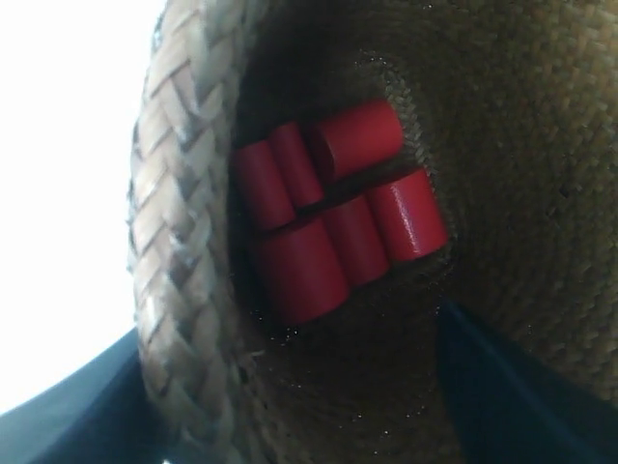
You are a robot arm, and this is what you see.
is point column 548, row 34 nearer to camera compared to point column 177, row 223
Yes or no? No
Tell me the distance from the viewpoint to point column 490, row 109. Estimated at 12 inches.
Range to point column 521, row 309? The camera is 11 inches from point column 521, row 309.
